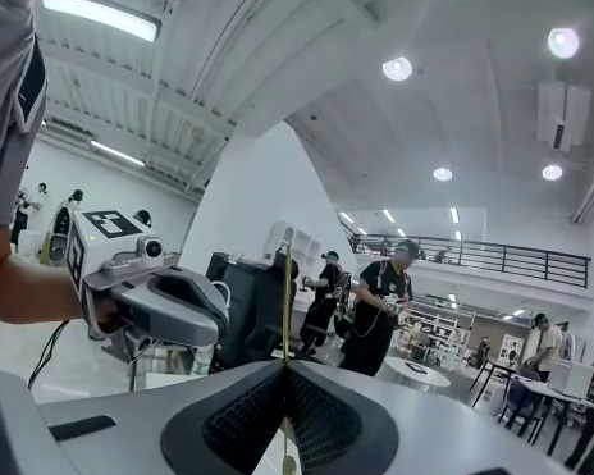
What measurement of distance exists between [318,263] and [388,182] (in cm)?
455.3

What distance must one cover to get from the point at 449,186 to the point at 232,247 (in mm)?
6327

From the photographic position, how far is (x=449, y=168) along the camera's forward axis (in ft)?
14.806

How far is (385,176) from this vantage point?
6.128 metres

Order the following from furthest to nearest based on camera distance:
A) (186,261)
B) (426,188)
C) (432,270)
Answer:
(426,188), (432,270), (186,261)

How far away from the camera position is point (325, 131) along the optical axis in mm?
5333

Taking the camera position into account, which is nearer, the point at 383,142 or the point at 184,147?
the point at 184,147

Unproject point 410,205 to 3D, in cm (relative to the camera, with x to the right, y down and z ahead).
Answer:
(427.5, -129.4, 682.6)

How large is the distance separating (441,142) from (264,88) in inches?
184.01

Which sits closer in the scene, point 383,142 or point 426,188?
point 383,142

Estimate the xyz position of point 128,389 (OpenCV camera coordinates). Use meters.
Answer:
(-1.388, 1.203, 0.948)

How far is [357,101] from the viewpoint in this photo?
13.333 feet

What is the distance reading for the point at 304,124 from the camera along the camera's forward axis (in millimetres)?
5318

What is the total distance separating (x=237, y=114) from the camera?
1992 millimetres

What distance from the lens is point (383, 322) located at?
5.301 feet

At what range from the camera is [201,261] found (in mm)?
1634

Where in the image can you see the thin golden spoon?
(286, 313)

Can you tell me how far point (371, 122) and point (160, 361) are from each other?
19.836ft
